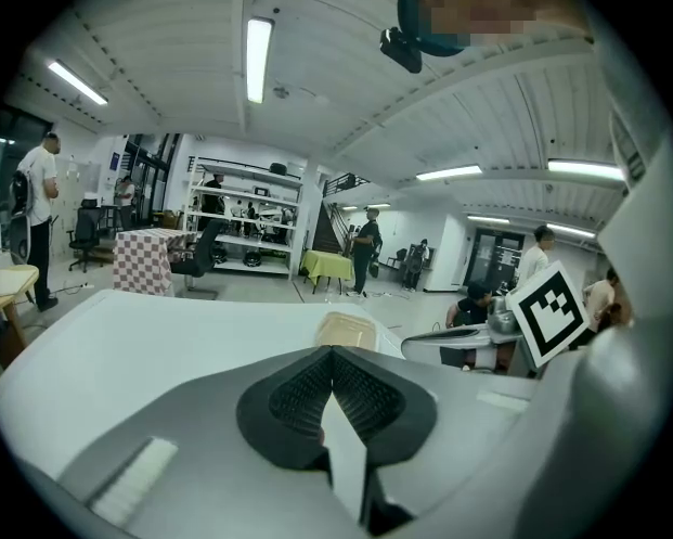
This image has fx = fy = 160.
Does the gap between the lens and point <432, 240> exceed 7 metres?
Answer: no
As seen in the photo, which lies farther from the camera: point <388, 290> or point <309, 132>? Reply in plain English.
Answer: Point <388, 290> lies farther out.
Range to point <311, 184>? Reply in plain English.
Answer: It's 3.24 metres away.
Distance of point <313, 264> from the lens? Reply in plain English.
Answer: Roughly 2.66 metres.
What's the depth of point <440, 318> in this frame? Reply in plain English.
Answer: It's about 2.87 metres away.
